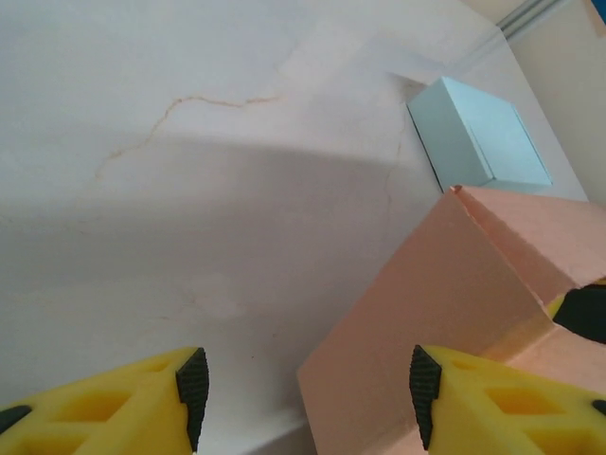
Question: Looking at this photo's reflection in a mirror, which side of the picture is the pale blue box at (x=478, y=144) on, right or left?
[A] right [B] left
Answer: B

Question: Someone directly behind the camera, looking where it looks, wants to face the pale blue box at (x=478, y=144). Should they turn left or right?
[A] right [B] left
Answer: A

